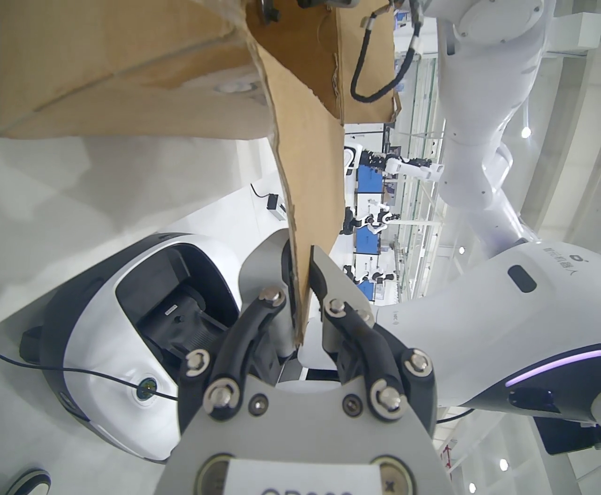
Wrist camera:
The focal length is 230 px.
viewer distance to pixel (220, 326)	0.782 m.
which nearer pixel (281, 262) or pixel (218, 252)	Pixel (281, 262).
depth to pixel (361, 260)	6.490 m.
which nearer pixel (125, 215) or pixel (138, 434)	Pixel (125, 215).
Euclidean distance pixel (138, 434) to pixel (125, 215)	0.578 m.
